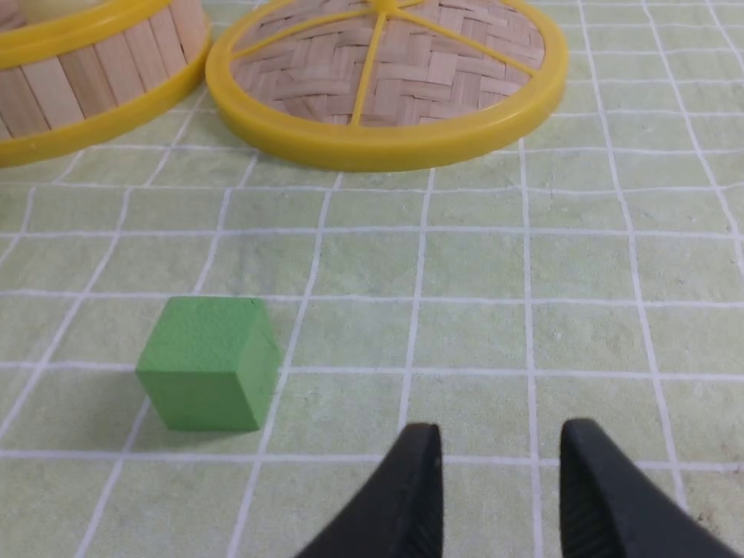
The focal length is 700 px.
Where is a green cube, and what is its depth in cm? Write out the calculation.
Pixel: (209, 361)
Edge pixels: (138, 363), (278, 364)
Span in the image = √((278 - 138)² + (364 - 363)²) = 140 px
True span ≈ 5.0 cm
Depth = focal length · true span / span in the image = 700 · 5.0 / 140 = 25.0 cm
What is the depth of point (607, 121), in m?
0.408
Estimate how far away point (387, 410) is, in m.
0.262
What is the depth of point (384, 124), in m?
0.373
